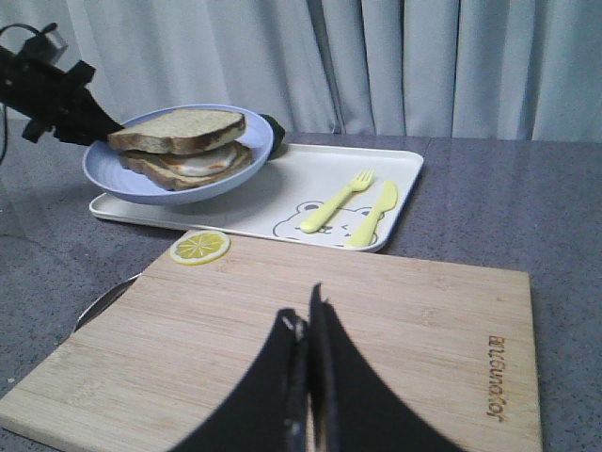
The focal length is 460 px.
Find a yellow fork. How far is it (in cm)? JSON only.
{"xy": [314, 221], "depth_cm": 49.8}
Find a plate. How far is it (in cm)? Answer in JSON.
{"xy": [128, 185], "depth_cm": 53.3}
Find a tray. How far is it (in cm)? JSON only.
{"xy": [268, 206], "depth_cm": 55.4}
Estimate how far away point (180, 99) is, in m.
0.878
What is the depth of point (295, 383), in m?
0.081
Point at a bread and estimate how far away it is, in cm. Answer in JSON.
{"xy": [184, 131], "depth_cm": 51.4}
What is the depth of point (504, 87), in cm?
66.7
